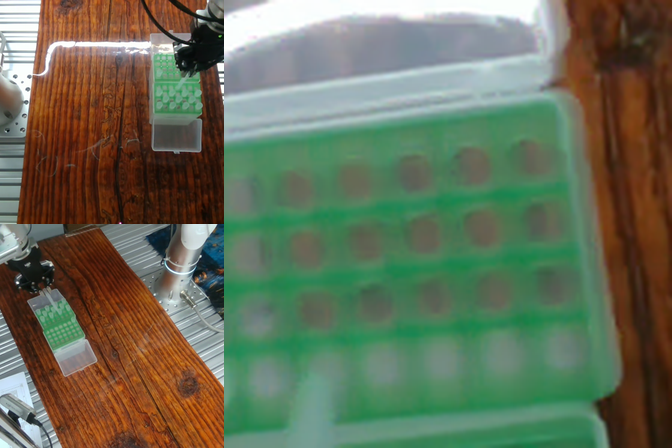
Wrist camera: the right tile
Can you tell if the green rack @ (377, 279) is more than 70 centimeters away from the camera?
No.
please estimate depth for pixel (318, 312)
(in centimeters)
38.1 centimeters.
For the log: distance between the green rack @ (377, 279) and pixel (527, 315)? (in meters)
0.042 meters.
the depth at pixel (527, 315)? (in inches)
14.9 inches.
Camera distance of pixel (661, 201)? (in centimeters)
51.1 centimeters.
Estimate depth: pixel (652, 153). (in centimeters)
50.9 centimeters.
